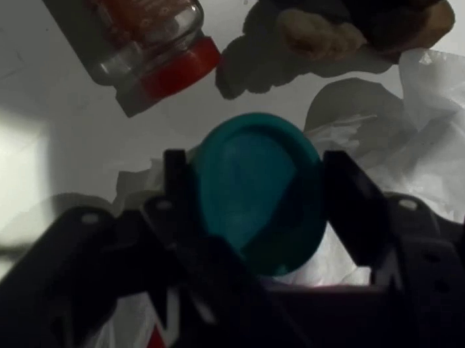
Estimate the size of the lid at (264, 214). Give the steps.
Actual size ~ 5.3 cm
Endpoints: (247, 113), (275, 275)
Size in pixels = sqrt((275 - 247)**2 + (275 - 113)**2) = 164 px
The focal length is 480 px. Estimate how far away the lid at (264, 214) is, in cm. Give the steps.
Depth = focal length * actual size / size in pixels = 480 * 5.3 / 164 = 15.5 cm
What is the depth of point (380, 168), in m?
0.303
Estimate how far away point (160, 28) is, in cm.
24.2
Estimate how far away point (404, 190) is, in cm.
31.6
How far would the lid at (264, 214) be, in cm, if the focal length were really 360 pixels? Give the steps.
Depth = focal length * actual size / size in pixels = 360 * 5.3 / 164 = 11.6 cm
